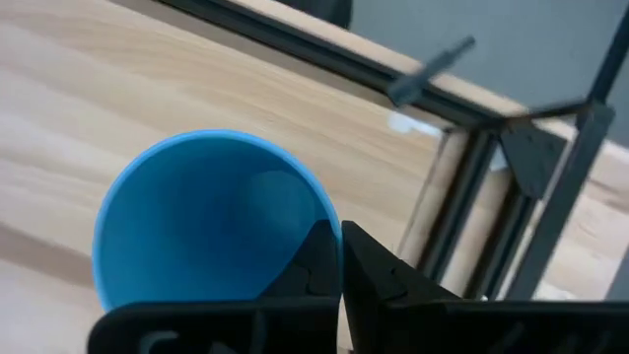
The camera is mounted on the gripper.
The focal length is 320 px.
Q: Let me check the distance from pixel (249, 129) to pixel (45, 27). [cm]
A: 18 centimeters
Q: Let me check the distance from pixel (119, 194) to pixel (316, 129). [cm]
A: 18 centimeters
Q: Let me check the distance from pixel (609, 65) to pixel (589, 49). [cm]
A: 10 centimeters
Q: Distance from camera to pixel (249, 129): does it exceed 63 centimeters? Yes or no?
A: no
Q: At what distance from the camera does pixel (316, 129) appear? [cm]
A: 26 centimeters
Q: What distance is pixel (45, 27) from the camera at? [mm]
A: 249 millimeters
